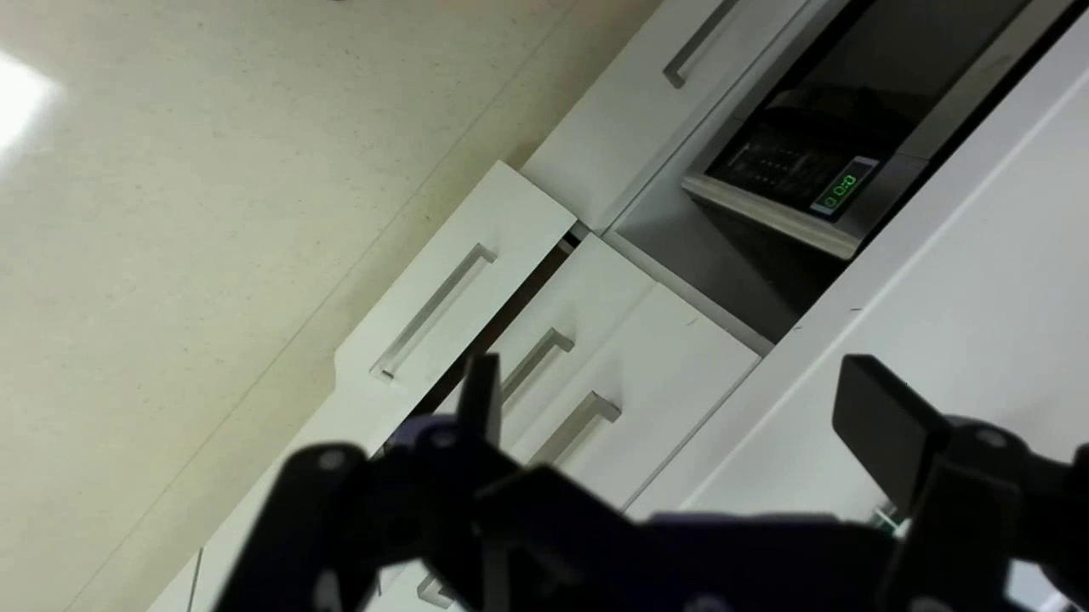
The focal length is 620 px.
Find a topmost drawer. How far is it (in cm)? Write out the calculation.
Position in the image: (508, 223)
Edges: (359, 397), (538, 189)
Size in pixels = sqrt((538 - 359)^2 + (397 - 189)^2) = 274 px
Physical size: about 43.1 cm
Depth = focal length * physical size / size in pixels = 620 * 43.1 / 274 = 97.5 cm
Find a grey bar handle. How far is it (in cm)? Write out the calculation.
Position in the image: (398, 351)
Edges: (379, 377), (487, 249)
Size in pixels = sqrt((487 - 379)^2 + (377 - 249)^2) = 167 px
Physical size: about 25.4 cm
Depth = focal length * physical size / size in pixels = 620 * 25.4 / 167 = 94.3 cm
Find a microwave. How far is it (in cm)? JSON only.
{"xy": [840, 130], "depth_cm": 64.8}
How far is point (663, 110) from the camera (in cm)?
90.3
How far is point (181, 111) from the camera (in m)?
1.112
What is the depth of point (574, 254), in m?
0.830
